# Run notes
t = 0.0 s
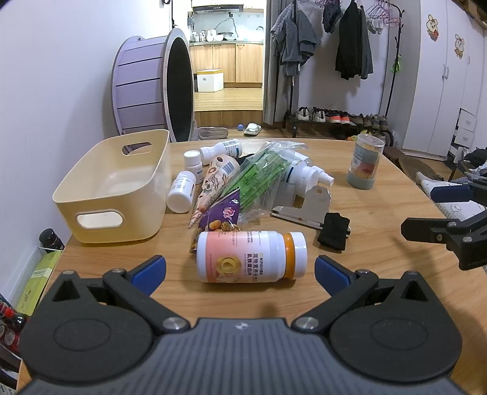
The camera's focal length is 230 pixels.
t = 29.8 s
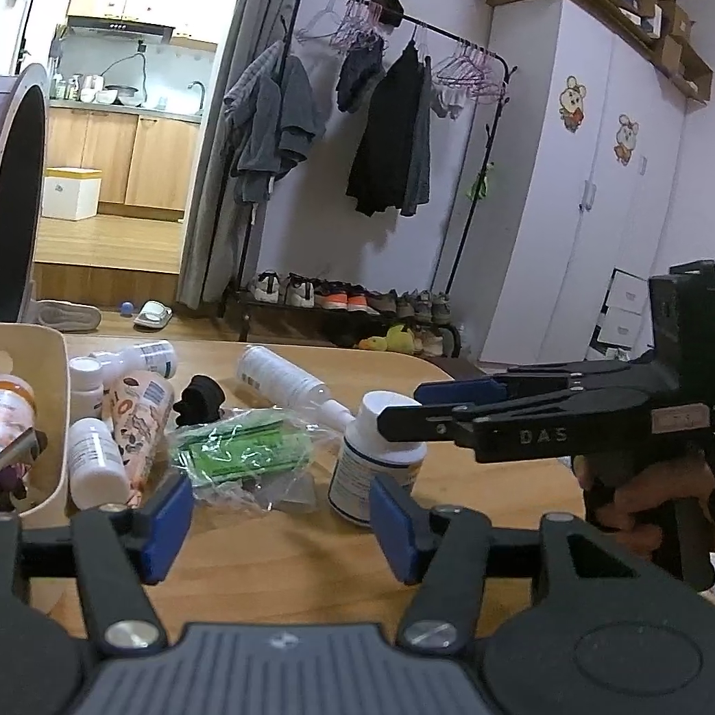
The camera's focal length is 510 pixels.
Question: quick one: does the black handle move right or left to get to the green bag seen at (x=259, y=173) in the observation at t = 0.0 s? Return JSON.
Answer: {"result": "left"}

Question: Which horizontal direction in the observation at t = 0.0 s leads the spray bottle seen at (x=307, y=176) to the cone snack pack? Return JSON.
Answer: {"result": "left"}

